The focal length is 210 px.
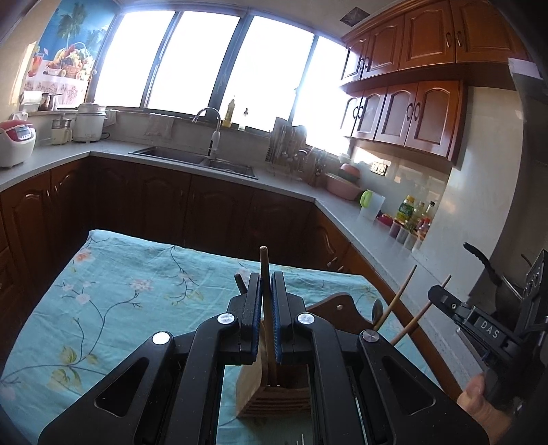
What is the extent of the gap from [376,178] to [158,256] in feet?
5.12

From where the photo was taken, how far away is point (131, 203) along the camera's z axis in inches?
42.03

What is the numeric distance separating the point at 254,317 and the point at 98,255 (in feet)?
1.43

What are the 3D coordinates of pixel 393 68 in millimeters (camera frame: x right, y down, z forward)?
(719, -865, 759)

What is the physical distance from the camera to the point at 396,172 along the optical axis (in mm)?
1226

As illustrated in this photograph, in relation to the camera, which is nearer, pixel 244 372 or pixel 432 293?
pixel 432 293

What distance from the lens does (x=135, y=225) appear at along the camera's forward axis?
1127 mm

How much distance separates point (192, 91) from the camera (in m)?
1.46

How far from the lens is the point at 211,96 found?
149.4 cm

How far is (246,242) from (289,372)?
111.4cm

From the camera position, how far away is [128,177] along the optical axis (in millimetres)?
1004

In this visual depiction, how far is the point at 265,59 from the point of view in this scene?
1417 mm

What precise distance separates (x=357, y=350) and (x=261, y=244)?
1227 mm

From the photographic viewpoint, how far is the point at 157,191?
1065 mm

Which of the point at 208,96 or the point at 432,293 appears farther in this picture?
the point at 208,96

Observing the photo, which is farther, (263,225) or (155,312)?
(263,225)

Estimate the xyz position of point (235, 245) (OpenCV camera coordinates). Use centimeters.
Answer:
(-17.2, 12.6, 127.0)

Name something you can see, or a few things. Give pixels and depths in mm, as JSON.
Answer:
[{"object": "curved back panel", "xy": [339, 308], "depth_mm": 188}, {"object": "turquoise floral tablecloth", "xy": [120, 291], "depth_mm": 298}, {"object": "wooden utensil holder", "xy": [274, 394], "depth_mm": 141}]
